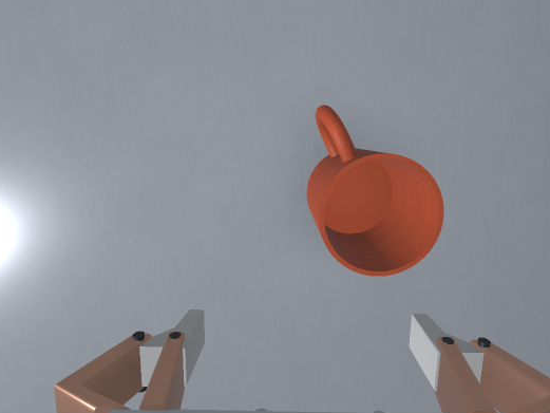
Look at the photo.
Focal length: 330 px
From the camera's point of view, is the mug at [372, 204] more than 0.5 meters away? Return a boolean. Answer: False
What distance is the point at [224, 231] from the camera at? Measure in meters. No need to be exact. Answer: The point at [224, 231] sits about 0.28 meters away.
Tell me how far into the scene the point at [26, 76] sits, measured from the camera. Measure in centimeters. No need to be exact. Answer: I'd estimate 26 centimeters.
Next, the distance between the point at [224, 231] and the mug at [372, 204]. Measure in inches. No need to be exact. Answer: Somewhere around 5 inches.
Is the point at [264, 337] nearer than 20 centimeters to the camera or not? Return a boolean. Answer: False
